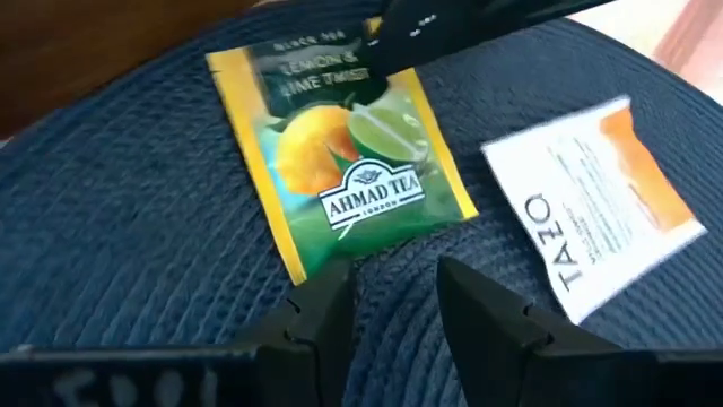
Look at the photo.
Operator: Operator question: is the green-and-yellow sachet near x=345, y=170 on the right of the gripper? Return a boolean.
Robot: False
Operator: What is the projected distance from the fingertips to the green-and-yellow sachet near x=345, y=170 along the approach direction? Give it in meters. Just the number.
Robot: 0.014
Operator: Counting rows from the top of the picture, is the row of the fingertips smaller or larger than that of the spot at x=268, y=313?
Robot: Smaller
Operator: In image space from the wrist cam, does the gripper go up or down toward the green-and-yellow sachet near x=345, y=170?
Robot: up
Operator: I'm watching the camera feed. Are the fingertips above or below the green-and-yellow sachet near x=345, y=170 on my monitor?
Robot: Below
